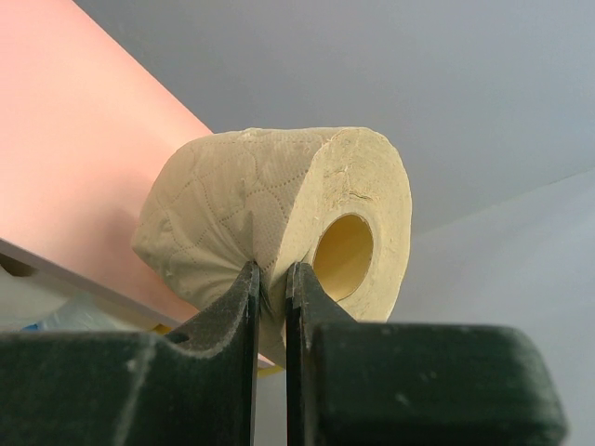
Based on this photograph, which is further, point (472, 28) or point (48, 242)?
point (472, 28)

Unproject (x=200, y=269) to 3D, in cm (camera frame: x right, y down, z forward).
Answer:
(-4.3, 1.9, 16.1)

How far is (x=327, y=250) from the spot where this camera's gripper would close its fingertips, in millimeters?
42

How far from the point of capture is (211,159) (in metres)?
0.16

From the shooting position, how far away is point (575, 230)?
1.918 feet

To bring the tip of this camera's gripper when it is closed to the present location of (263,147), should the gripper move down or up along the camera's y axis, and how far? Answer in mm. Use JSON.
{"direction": "up", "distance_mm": 48}

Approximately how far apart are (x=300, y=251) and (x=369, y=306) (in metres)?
0.07

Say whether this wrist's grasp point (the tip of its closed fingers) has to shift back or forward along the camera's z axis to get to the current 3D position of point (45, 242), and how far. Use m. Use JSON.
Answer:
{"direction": "forward", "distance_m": 0.036}

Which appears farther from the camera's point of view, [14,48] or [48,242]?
[14,48]

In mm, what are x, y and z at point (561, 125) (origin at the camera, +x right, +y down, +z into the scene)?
(425, -162, 584)

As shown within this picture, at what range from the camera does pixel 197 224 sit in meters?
0.16

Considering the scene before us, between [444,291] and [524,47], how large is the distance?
15.70 inches

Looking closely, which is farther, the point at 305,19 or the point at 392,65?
the point at 392,65

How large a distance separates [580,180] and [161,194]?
723mm

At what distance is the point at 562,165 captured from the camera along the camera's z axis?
0.64 m

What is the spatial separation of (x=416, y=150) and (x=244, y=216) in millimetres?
553

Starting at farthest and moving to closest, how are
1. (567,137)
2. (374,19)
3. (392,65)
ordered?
(567,137) → (392,65) → (374,19)

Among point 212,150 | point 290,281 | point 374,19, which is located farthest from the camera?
point 374,19

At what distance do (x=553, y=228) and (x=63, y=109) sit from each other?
0.70 m

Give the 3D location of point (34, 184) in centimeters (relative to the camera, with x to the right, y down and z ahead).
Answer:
(-14.0, -2.2, 19.3)

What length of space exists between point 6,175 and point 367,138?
179 millimetres

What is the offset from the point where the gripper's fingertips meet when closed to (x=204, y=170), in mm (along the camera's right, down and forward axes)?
(-34, -42, 15)

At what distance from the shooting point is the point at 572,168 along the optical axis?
640 mm

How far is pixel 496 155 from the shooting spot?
62.9cm

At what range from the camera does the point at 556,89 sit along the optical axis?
1.780ft

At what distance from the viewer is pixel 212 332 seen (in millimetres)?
75

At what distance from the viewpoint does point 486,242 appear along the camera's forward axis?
664mm
